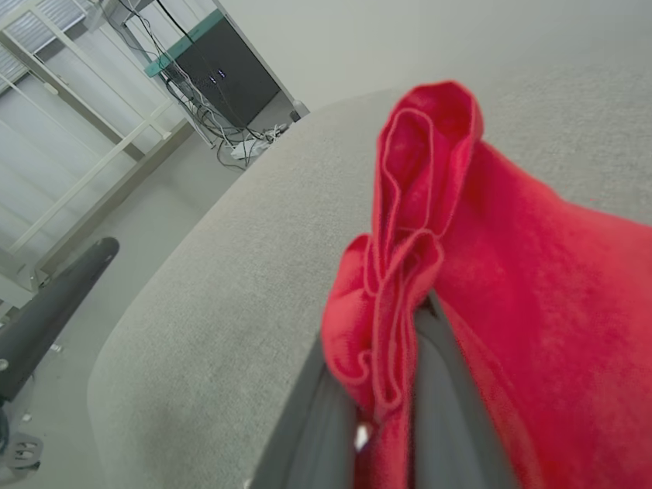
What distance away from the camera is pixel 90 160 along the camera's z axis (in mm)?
2385

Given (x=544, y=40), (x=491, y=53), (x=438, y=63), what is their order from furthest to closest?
(x=438, y=63) → (x=491, y=53) → (x=544, y=40)

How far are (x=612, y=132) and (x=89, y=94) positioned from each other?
2695mm

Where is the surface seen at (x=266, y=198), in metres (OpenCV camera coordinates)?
(-0.066, -0.053, 0.444)

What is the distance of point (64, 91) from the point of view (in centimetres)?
226.8

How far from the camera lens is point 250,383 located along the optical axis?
10.06 inches

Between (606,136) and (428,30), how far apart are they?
544 mm

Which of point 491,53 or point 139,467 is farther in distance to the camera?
point 491,53

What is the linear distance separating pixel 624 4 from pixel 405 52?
0.377m

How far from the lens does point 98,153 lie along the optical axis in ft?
7.860

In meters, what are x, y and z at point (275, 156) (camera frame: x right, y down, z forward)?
(-0.067, -0.121, 0.532)

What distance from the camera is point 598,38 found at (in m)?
0.478

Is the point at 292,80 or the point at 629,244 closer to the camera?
the point at 629,244

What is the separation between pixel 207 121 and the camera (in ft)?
6.034

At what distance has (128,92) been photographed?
236.8 cm

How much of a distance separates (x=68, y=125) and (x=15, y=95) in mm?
263

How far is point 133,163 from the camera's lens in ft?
8.066

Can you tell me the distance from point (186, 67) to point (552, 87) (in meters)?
1.761

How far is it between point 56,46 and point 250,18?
6.119 feet

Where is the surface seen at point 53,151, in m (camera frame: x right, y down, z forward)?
(-1.501, -0.520, 2.320)

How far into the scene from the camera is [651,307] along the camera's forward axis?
0.119 meters

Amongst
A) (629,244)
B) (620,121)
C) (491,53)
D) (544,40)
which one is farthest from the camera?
(491,53)

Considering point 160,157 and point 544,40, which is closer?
point 544,40
